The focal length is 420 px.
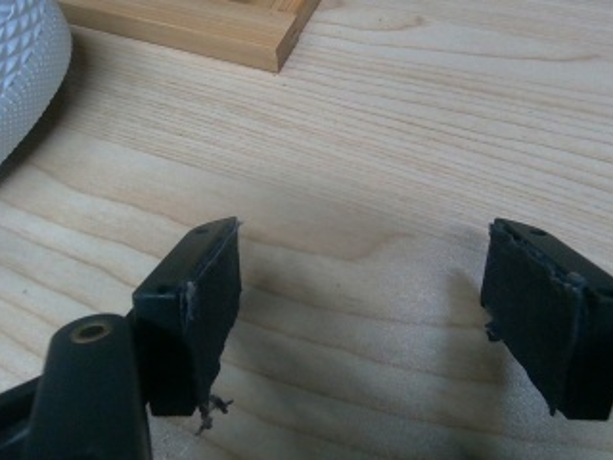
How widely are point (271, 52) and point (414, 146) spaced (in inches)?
2.34

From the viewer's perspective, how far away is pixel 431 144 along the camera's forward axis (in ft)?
0.432

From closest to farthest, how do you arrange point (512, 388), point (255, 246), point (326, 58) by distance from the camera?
1. point (512, 388)
2. point (255, 246)
3. point (326, 58)

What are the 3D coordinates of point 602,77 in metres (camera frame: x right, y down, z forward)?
(0.106, -0.054, 0.144)

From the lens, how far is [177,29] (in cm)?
15.1

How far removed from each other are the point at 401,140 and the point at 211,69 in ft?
0.244

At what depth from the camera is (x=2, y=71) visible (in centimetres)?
11.4

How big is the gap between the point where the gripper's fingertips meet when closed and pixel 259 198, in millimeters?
33

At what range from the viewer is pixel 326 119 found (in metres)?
0.139

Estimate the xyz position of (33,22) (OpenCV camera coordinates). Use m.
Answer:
(-0.078, -0.059, 0.121)

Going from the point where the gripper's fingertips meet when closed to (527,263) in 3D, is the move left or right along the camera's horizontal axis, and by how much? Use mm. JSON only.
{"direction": "right", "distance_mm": 28}

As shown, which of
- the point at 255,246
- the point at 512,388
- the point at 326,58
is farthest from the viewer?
the point at 326,58

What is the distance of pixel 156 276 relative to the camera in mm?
69

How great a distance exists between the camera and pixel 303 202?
123 mm

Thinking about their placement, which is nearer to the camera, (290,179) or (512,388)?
(512,388)

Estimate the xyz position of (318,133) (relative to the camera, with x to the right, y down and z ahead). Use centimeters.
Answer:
(0.4, -3.1, 13.6)

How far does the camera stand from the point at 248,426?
94 millimetres

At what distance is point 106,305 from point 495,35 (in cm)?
16.3

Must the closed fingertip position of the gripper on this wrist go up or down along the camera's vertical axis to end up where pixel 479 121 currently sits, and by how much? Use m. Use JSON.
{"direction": "up", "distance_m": 0.042}

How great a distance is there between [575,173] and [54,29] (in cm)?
16.6

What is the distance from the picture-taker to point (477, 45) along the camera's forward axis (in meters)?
0.154

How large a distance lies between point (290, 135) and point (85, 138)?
0.068 metres

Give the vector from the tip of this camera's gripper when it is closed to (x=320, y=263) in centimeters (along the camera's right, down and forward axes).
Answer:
(-0.9, 0.3, 0.1)

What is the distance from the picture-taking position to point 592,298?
0.201 feet

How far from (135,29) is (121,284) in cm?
10.2

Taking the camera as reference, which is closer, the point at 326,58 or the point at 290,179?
the point at 290,179
